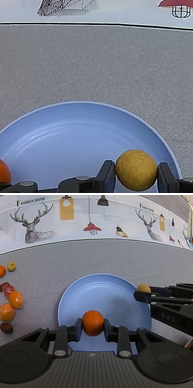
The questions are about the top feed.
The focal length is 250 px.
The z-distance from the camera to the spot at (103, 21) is 17 inches.
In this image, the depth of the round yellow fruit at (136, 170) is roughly 5 inches.
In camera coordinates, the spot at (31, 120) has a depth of 11 inches.
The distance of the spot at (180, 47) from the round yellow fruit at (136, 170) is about 10 inches.
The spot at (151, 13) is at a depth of 17 inches.
